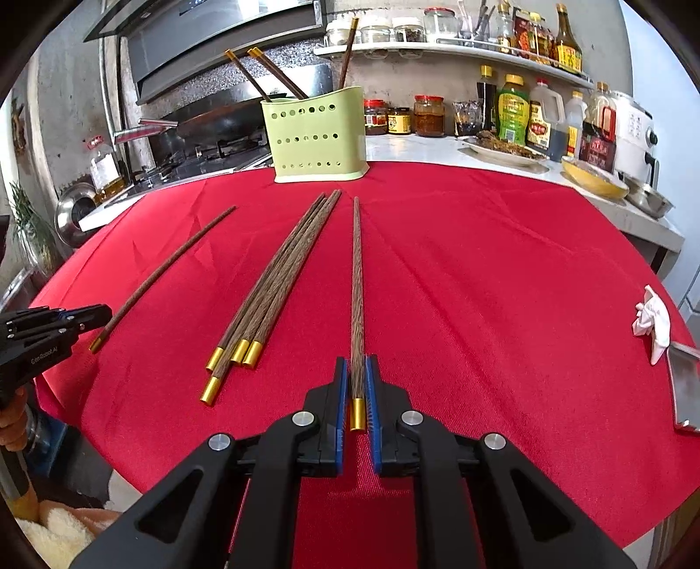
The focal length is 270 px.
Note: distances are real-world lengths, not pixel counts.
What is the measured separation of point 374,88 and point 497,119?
387mm

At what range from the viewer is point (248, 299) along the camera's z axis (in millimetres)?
176

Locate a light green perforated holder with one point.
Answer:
[316,133]

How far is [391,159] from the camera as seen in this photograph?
44.4cm

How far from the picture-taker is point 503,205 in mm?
272

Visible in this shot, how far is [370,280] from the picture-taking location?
0.614ft

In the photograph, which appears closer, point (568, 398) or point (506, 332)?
point (568, 398)

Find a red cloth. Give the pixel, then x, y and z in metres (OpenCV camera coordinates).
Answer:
[481,284], at (0.090, -0.010, 0.175)

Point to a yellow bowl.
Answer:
[594,177]

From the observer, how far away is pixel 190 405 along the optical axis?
12.1cm

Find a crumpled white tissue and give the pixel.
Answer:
(654,321)

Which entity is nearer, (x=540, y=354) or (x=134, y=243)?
(x=540, y=354)

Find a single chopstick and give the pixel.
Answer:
[155, 275]

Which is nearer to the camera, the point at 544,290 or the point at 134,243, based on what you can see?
the point at 544,290

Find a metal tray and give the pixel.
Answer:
(684, 394)

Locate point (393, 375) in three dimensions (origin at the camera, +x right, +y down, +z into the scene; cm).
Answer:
(2.0, 3.9, 13.2)

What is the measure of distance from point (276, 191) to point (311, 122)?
0.11 m

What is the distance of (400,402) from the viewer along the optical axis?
86 mm

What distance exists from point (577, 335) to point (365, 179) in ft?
1.03

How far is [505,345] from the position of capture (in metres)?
0.14

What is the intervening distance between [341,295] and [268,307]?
0.158 ft

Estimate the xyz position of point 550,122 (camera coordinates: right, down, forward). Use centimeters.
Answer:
(55.4, -49.7, 48.0)

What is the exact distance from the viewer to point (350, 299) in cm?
17.4
